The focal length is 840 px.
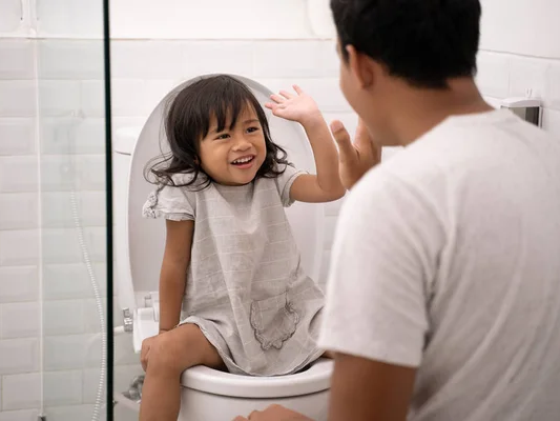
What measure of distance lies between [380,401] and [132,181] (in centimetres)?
104

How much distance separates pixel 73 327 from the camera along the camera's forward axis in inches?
49.8

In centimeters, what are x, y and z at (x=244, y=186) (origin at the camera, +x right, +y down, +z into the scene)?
(-7, -5, 175)

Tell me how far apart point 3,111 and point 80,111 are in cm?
103

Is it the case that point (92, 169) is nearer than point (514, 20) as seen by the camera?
Yes

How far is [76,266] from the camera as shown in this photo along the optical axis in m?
1.23

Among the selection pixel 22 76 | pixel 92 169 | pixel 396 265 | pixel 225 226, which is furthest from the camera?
pixel 22 76

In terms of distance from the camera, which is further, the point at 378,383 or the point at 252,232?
the point at 252,232

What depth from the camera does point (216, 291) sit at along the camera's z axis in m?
1.72

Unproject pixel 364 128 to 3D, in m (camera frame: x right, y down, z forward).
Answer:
(0.14, -0.14, 1.40)

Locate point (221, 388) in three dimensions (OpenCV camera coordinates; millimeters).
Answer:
(-106, 320, 1505)

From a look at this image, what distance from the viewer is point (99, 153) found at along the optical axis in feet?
2.96

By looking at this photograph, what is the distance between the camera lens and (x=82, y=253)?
1.16m

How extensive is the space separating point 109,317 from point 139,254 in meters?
0.96

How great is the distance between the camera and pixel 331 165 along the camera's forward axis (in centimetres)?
170

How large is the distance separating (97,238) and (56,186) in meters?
0.46

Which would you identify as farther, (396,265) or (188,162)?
(188,162)

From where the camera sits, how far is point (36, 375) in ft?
7.13

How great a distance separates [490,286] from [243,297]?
0.92 m

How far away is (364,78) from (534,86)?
0.88 metres

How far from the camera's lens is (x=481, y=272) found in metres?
0.82

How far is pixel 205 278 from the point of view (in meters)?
1.72

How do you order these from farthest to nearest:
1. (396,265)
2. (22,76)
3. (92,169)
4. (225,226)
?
(22,76) → (225,226) → (92,169) → (396,265)
